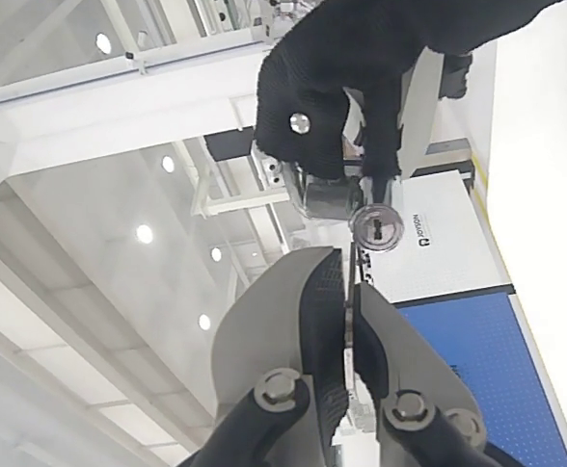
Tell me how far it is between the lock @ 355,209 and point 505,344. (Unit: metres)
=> 2.91
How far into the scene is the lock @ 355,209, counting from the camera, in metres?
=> 0.17
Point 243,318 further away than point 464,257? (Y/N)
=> N
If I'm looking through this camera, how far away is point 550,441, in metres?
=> 2.40
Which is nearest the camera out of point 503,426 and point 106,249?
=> point 503,426
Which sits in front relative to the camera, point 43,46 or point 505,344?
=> point 505,344
